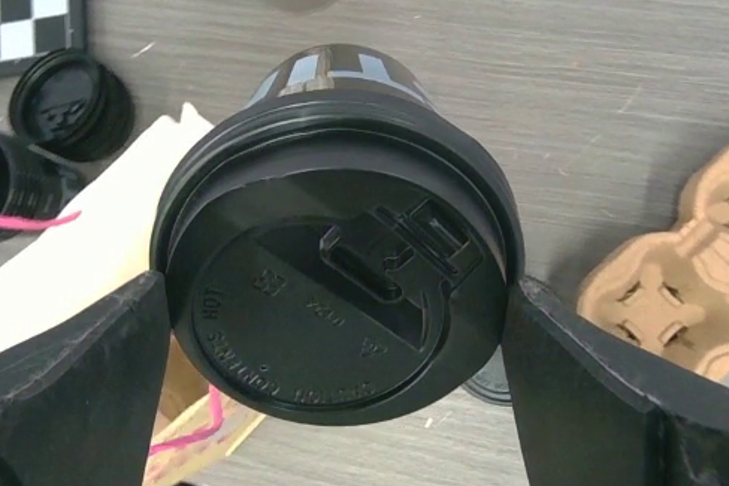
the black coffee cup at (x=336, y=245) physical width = 0.083 metres
